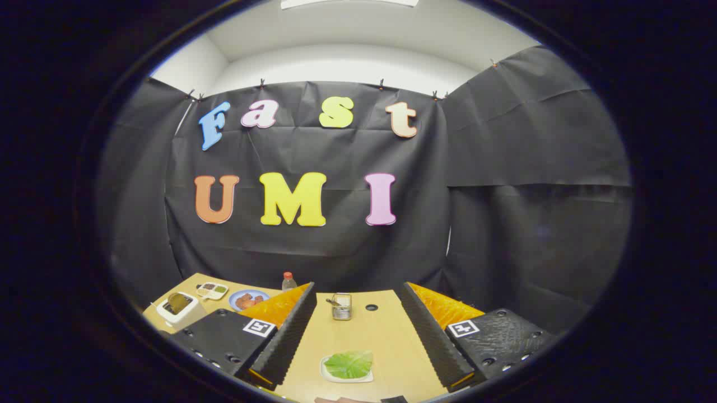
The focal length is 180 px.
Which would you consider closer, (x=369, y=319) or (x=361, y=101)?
(x=369, y=319)

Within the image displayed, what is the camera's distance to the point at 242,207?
829mm

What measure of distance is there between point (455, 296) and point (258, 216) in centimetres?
120.9

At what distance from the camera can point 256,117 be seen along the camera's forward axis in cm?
81.0

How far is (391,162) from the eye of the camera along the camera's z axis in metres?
0.955

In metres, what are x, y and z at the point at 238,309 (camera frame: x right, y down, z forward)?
(-0.523, 0.502, 0.477)

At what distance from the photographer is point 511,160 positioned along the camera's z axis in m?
0.546

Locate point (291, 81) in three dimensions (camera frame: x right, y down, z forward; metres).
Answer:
(-0.477, -0.933, 0.833)

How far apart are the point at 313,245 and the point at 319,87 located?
1108mm

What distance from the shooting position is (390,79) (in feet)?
3.153

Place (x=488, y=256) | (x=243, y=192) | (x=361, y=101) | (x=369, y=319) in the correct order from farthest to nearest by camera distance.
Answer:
(x=361, y=101) > (x=243, y=192) > (x=488, y=256) > (x=369, y=319)

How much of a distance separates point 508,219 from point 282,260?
3.716ft

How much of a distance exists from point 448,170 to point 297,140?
87.8cm

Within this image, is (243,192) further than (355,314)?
Yes

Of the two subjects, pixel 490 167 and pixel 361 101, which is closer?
pixel 490 167

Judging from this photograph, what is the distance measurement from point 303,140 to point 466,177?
895 mm

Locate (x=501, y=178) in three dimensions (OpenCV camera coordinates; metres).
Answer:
(0.602, -0.133, 0.613)

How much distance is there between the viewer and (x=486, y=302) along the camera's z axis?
0.584 m

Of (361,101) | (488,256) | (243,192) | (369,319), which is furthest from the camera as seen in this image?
(361,101)

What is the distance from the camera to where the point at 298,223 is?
35.46 inches

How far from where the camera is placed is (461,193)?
869 millimetres

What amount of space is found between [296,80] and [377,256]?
54.90 inches

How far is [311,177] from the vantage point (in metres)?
0.902
